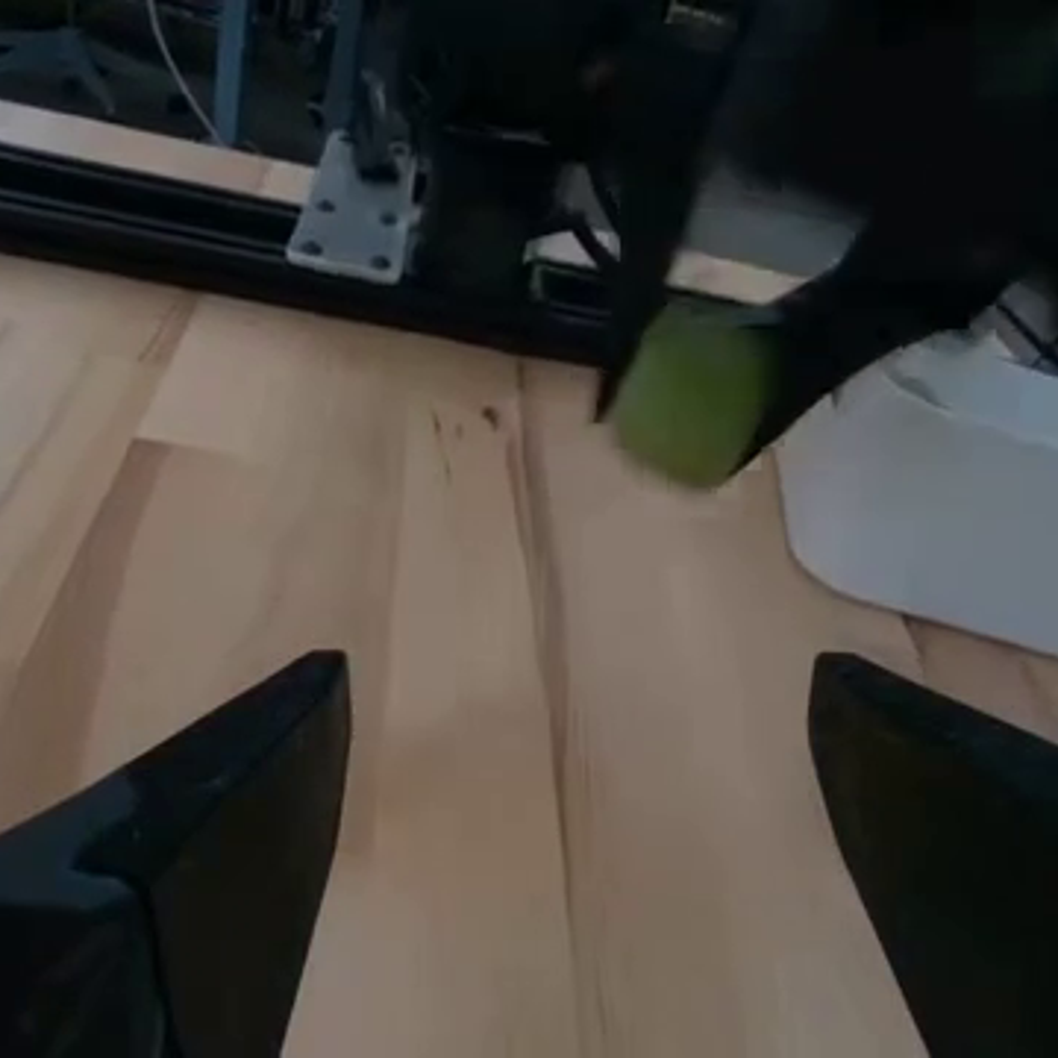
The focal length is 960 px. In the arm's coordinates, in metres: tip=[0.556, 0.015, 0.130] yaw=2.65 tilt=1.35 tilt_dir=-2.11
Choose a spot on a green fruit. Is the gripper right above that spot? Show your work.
Green fruit: at (695, 386)
Where the gripper would land: below the image
Offset right in the image ≈ 0.040 m
Offset up in the image ≈ 0.143 m
Image right, in the arm's axes = (cos(yaw), sin(yaw)) = (cos(2.65), sin(2.65)) = (-0.882, 0.472)
Image up, in the arm's axes = (-sin(yaw), cos(yaw)) = (-0.472, -0.882)
Move = offset right × image right + offset up × image up = 0.040 × (-0.882, 0.472) + 0.143 × (-0.472, -0.882) = (-0.103, -0.107) m
New position = tip + move = (0.556, 0.015) + (-0.103, -0.107) = (0.453, -0.092) m
Length of the move = √((-0.103)² + (-0.107)²) = 0.149 m
Lined up (within 0.02 m)? 0.149 ≥ 0.02, so no
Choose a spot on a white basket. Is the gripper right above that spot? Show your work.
White basket: at (1021, 504)
Where the gripper would land: below the image
Offset right in the image ≈ 0.169 m
Offset up in the image ≈ 0.184 m
Image right, in the arm's axes = (cos(yaw), sin(yaw)) = (cos(2.65), sin(2.65)) = (-0.882, 0.472)
Image up, in the arm's axes = (-sin(yaw), cos(yaw)) = (-0.472, -0.882)
Move = offset right × image right + offset up × image up = 0.169 × (-0.882, 0.472) + 0.184 × (-0.472, -0.882) = (-0.236, -0.083) m
New position = tip + move = (0.556, 0.015) + (-0.236, -0.083) = (0.320, -0.068) m
Length of the move = √((-0.236)² + (-0.083)²) = 0.250 m
Lined up (within 0.02 m)? 0.250 ≥ 0.02, so no
